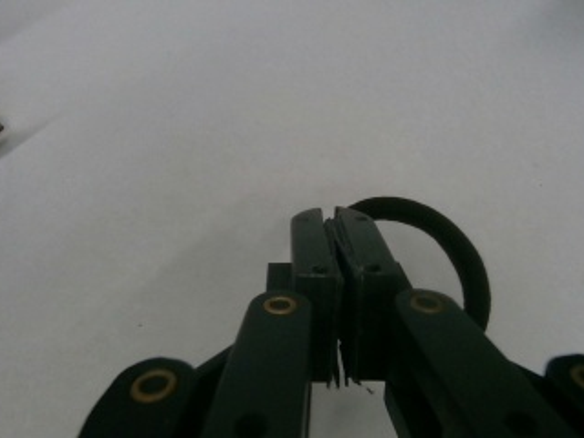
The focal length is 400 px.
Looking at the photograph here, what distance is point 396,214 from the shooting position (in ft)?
0.33

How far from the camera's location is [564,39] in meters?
0.19

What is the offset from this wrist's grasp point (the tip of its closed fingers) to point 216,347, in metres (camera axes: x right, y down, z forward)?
(-0.031, 0.032, 0.007)

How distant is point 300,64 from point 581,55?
0.13 metres

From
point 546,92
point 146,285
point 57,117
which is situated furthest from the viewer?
point 546,92

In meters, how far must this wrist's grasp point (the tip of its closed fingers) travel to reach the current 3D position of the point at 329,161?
0.05

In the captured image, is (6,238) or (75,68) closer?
(6,238)

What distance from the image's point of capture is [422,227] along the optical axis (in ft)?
0.33

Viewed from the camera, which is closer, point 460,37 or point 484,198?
point 484,198

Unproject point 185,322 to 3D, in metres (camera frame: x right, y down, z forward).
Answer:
(-0.033, 0.032, 0.123)

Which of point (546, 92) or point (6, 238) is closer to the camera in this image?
point (6, 238)

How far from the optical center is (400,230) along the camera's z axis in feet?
0.47

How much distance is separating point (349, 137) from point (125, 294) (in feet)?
0.33

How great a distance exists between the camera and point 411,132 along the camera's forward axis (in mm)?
160

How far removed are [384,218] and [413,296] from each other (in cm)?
3.6

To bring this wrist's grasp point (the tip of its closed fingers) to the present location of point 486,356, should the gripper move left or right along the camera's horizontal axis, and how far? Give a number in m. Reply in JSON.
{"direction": "right", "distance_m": 0.020}

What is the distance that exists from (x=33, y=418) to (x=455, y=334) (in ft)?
0.38

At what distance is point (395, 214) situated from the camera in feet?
0.33

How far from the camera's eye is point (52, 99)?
5.95 inches

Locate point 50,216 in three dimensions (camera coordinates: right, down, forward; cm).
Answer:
(-8.2, -0.1, 13.3)

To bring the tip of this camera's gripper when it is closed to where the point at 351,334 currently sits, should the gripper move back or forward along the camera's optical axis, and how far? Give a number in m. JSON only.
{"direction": "back", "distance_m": 0.035}

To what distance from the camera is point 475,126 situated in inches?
6.44

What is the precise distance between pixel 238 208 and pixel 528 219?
10.8 centimetres

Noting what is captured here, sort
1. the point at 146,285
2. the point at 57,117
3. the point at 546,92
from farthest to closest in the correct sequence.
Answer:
1. the point at 546,92
2. the point at 57,117
3. the point at 146,285

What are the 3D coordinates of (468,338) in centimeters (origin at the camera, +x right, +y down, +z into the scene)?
(2.7, 1.9, 6.2)

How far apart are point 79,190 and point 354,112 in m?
0.11

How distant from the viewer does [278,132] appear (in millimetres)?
154
